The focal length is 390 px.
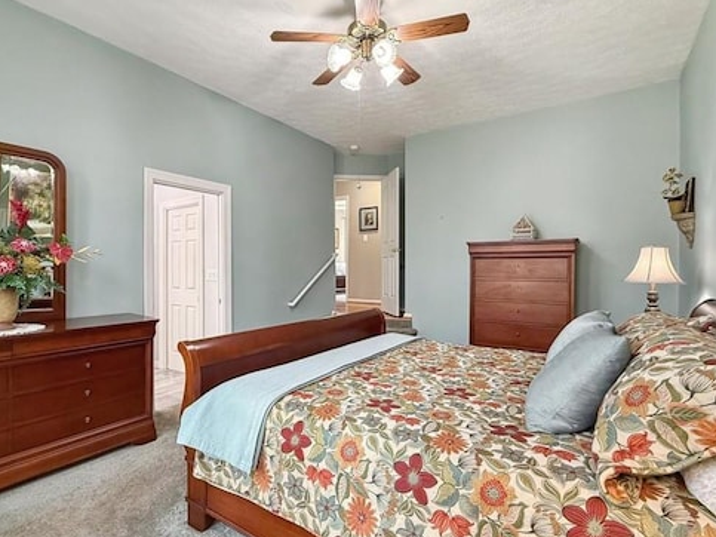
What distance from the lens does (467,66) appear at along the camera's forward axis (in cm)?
325

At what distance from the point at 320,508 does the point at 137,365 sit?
1809 millimetres

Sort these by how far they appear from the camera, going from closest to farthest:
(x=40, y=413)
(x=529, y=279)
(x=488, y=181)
(x=40, y=413) → (x=529, y=279) → (x=488, y=181)

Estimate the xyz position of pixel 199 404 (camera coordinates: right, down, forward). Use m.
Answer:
(-0.66, 0.57, 1.57)

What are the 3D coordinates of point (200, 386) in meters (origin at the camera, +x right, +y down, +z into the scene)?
(-0.69, 0.51, 1.65)

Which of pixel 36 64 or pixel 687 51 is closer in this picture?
pixel 36 64

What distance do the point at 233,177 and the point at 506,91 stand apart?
2.65 meters

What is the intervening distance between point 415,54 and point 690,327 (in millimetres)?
2496

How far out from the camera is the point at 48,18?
2519mm

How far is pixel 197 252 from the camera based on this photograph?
4.05 m

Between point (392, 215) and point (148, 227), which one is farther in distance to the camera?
point (392, 215)

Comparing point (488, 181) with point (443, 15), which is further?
point (488, 181)

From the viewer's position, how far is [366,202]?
8.06m

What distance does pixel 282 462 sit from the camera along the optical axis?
4.50ft

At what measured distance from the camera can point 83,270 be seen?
2679mm

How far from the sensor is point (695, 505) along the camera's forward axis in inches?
34.9

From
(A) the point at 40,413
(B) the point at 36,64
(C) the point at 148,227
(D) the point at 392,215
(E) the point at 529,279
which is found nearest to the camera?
(A) the point at 40,413

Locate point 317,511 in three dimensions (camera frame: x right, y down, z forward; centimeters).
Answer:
(-14, 82, 128)

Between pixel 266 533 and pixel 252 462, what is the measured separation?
317 millimetres

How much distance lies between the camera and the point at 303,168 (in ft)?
15.7

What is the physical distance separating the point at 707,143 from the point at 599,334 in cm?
194

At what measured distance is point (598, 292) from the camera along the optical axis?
155 inches

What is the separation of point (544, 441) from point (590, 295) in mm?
3263
